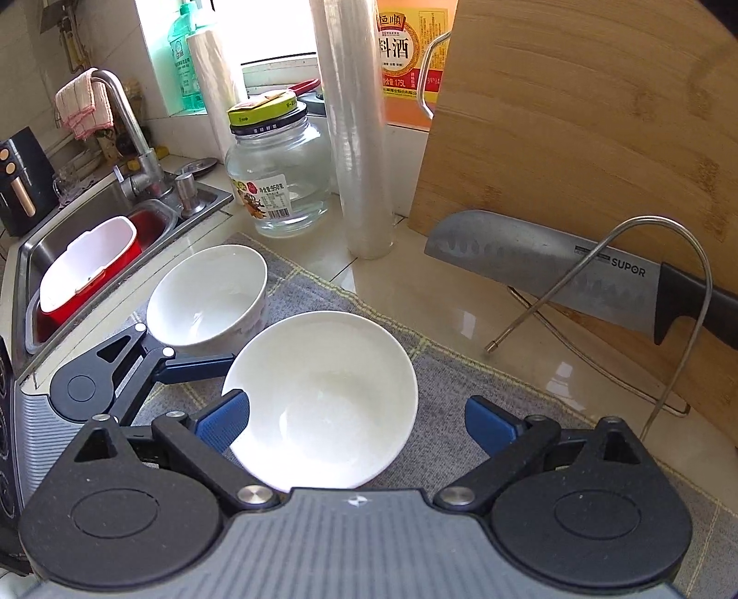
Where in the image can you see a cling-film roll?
(355, 138)

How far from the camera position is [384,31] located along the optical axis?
22.6 cm

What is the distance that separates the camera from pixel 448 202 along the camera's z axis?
0.753 feet

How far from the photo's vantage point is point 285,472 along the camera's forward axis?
0.540ft

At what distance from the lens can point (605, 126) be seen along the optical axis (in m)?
0.134

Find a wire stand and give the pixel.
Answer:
[707,271]

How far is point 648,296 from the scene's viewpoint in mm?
140

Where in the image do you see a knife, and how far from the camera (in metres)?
(531,263), 0.195 metres

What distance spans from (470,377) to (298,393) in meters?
0.119

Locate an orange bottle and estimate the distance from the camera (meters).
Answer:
(411, 65), 0.240 meters

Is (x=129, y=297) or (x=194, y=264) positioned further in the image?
(x=129, y=297)

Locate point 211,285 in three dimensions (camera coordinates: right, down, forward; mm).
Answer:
(-133, -27, 293)

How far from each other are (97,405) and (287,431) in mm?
118

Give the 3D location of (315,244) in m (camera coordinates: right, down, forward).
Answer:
(-0.044, -0.075, 0.354)

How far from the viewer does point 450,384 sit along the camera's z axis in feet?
0.740

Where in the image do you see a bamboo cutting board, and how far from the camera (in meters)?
(577, 129), 0.147 meters

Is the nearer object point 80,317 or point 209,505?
point 209,505

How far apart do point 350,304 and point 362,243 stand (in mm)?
67

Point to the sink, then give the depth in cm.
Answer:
(92, 258), 47.2 cm

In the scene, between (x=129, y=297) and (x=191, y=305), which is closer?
(x=191, y=305)

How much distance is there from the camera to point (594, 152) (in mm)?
145

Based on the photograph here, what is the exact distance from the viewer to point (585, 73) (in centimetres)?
12.7

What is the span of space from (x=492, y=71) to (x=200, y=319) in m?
0.307
